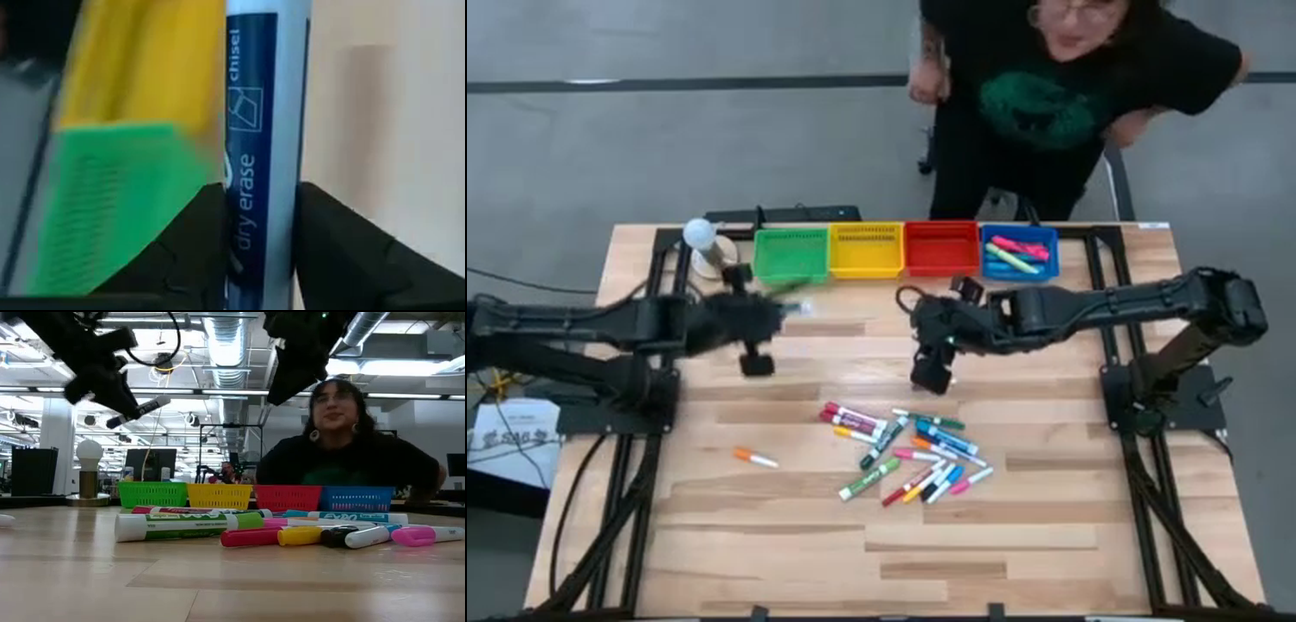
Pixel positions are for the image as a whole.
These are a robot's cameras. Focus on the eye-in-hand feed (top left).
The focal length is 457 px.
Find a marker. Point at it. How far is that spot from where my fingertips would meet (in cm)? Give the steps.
Where the fingertips would meet: at (263, 206), depth ≈ 11.0 cm
Marker: at (260, 138), depth ≈ 8.5 cm
Ahead = object depth - fingertip depth = 8.5 - 11.0 = -2.5 cm
Right of the fingertips ≈ -0.3 cm
Down from the fingertips ≈ -1.7 cm
Total distance = √(ahead² + right² + down²) = √((-2.5)² + (-0.3)² + (-1.7)²) = 3.0 cm
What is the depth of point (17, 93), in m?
2.183
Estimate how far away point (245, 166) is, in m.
0.086
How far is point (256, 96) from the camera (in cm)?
8.4
